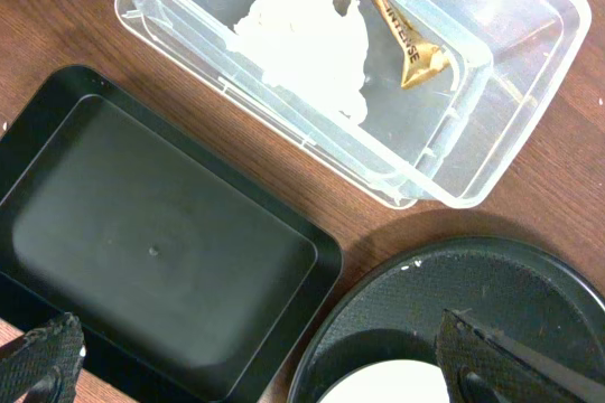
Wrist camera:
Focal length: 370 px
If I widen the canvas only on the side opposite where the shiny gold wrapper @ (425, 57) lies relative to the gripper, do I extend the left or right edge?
Left.
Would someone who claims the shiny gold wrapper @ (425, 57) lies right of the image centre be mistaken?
No.
